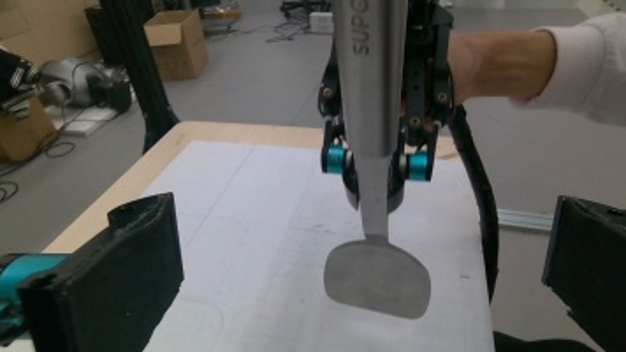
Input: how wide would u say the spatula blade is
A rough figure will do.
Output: 9 cm
